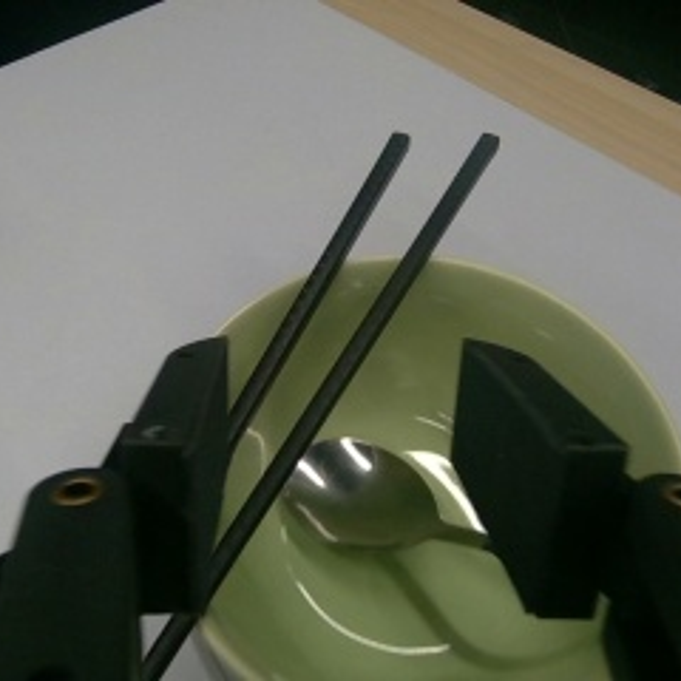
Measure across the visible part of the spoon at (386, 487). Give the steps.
Physical size ≈ 2.9 cm
Edges: (382, 549), (389, 453)
Size in pixels = √((389 − 382)² + (549 − 453)²) = 96 px
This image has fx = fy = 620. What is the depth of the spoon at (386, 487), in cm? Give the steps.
Distance from the camera = focal length × physical size ÷ size in pixels = 620 × 2.9 ÷ 96 = 18.7 cm
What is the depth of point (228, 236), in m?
0.288
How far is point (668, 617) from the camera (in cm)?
5.5
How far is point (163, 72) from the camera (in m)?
0.377
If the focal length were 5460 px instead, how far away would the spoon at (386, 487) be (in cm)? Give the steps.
Distance from the camera = focal length × physical size ÷ size in pixels = 5460 × 2.9 ÷ 96 = 164.9 cm
